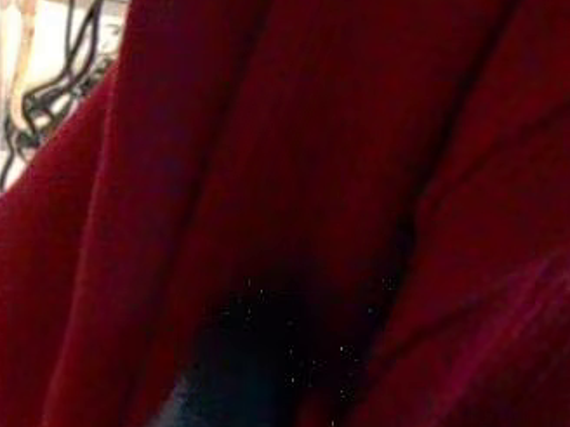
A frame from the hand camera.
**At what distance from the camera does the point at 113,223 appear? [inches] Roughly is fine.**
about 4 inches

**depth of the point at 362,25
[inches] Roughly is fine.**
about 3 inches

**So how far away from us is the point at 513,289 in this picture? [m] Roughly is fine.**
about 0.06 meters

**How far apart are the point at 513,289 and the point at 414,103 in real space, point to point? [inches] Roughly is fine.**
about 1 inch

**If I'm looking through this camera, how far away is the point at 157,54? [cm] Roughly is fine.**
about 8 centimeters

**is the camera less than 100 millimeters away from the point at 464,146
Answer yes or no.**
yes

